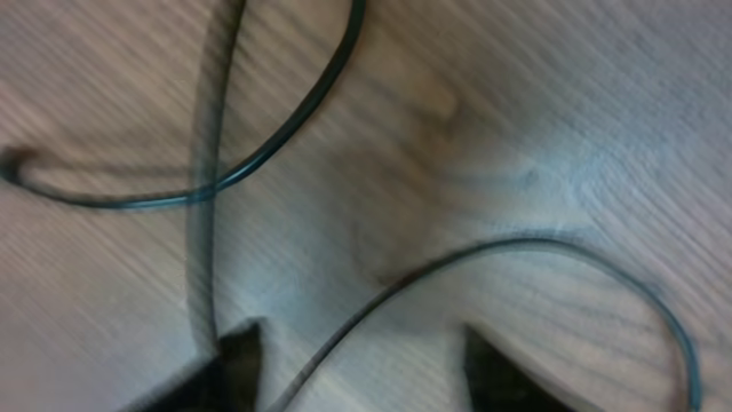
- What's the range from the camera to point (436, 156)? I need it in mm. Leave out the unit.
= 142
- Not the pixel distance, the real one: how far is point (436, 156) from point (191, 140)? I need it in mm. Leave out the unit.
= 103
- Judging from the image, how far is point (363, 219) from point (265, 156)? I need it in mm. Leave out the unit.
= 48
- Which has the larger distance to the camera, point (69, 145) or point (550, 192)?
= point (69, 145)
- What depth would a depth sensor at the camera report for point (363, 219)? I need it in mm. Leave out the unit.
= 152
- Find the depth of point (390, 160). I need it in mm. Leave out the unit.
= 145
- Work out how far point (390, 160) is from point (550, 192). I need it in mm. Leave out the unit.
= 61
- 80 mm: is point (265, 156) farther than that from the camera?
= yes
